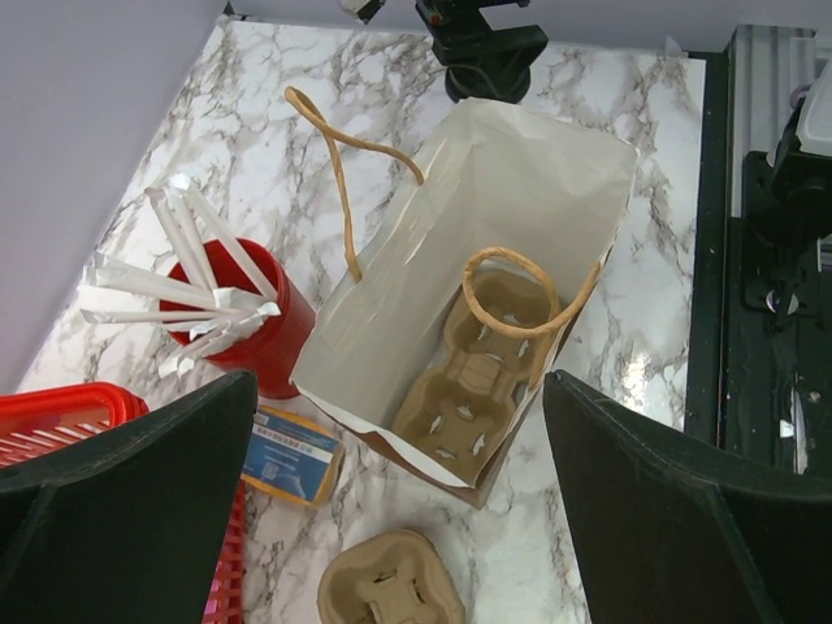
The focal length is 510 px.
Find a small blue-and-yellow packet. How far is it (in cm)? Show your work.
Position in the image: (293, 455)
Edges: (279, 497), (305, 420)
Apparent size = √((305 - 279)² + (497 - 420)²) = 81 px
Actual size ≈ 7.4 cm
Depth = focal length · actual size / apparent size = 510 · 7.4 / 81 = 46.6 cm
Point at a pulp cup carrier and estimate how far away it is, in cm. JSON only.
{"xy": [475, 377], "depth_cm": 48.1}
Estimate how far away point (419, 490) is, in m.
0.489
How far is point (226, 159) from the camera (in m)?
0.673
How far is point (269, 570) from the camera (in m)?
0.476
